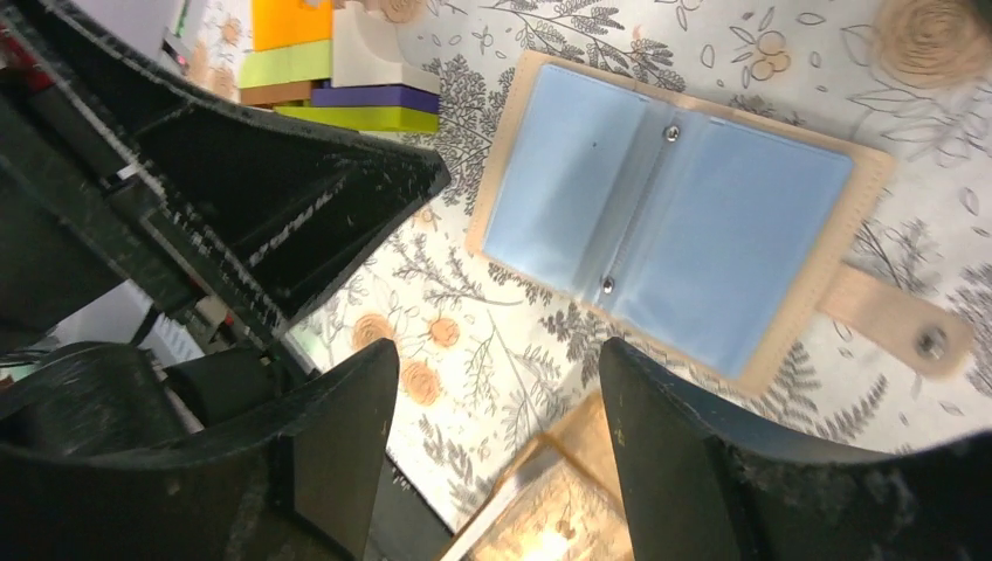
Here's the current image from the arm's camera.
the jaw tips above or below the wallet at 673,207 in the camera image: below
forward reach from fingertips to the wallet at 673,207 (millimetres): 80
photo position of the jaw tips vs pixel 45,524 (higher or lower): higher
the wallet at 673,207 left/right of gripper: right
